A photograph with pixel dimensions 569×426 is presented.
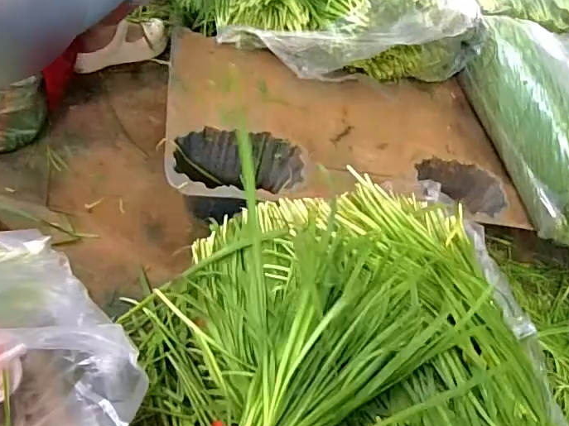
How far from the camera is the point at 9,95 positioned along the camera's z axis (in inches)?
32.60

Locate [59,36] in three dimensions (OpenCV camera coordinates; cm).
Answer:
(-35.6, -29.6, 72.9)

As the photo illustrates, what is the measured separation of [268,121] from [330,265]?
1.207ft

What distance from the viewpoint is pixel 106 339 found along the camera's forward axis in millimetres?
396

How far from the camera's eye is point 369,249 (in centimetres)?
69.3

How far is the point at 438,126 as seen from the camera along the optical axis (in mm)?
1072

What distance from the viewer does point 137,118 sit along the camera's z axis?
1.019 meters

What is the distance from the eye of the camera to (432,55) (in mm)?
1027

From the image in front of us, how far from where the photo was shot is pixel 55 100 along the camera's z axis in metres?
0.956

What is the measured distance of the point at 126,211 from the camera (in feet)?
2.933

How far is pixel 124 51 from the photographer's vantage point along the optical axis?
3.458ft

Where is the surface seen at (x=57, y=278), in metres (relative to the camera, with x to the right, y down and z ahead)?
(-0.216, 0.056, 0.447)

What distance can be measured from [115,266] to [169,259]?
3.78 inches

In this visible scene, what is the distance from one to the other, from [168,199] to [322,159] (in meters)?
0.288

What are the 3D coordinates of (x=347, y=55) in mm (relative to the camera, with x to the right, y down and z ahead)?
(123, -316, 974)
